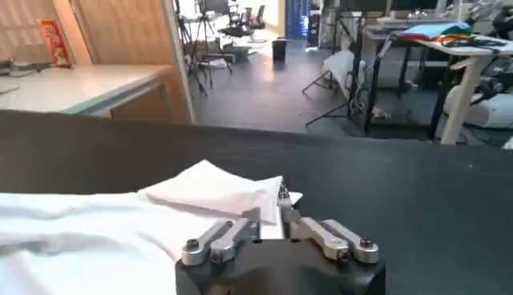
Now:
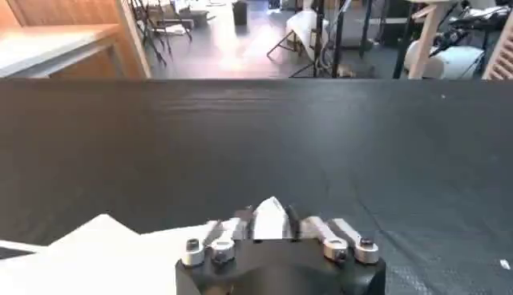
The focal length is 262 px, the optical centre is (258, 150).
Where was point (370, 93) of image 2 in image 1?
[397, 156]
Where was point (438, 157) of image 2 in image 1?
[459, 233]
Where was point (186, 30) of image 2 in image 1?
[227, 64]
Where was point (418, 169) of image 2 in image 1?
[437, 244]
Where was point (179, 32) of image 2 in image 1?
[221, 66]
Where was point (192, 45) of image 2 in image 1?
[232, 78]
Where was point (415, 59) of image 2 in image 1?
[455, 108]
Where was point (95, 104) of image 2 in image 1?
[146, 146]
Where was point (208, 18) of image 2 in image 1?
[249, 53]
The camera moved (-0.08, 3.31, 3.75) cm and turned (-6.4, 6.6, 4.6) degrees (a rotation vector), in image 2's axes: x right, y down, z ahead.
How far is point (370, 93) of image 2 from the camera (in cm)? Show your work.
Match in image 1: (397, 156)
Lens distortion: small
With the camera's turn undone = (397, 156) rotated by (6.4, -6.6, -4.6) degrees = (360, 118)
Disparity in y = 118 - 93 = 25 px
Pixels from centre = 118 - 150 = -32 px
Depth = (focal length * move down - pixels from centre * move ahead) / disparity = (262 * 3.31 - (-32) * 3.75) / 25 = (867.22 - (-120)) / 25 = 987.22 / 25 = 39.5 cm
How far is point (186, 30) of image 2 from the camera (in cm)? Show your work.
Match in image 1: (227, 64)
Lens distortion: small
With the camera's turn undone = (227, 64) rotated by (6.4, -6.6, -4.6) degrees = (185, 32)
Disparity in y = 32 - 30 = 2 px, too small to triangulate
Estimated depth: about 435.1 cm
